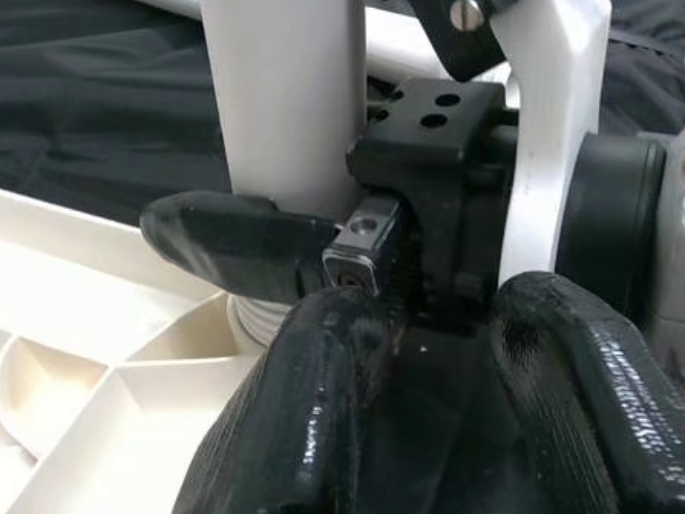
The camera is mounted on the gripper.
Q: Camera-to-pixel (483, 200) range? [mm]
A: ~119 mm
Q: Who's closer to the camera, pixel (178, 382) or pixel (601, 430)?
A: Pixel (601, 430)
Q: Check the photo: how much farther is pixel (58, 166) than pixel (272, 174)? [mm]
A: ~126 mm
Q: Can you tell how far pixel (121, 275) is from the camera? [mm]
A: ~211 mm
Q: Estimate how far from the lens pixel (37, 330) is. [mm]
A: ~195 mm
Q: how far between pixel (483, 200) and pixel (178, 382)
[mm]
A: ~102 mm
